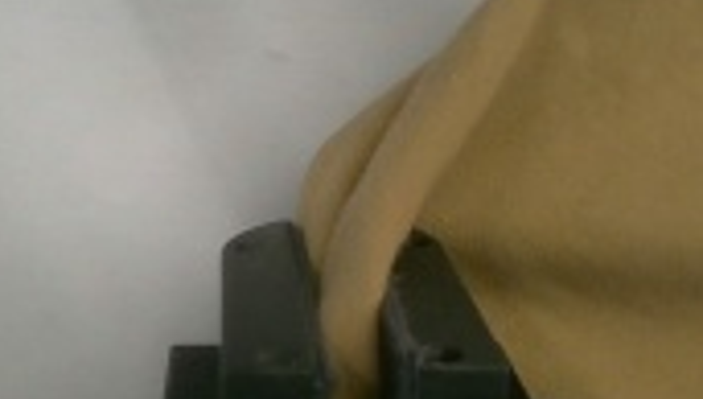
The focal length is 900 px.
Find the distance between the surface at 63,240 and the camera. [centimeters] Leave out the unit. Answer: 12.3
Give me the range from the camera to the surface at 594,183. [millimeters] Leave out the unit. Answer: 110
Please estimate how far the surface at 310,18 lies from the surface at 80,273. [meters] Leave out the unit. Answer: 0.053
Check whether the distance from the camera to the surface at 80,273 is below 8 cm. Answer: No
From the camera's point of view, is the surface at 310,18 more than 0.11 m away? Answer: Yes
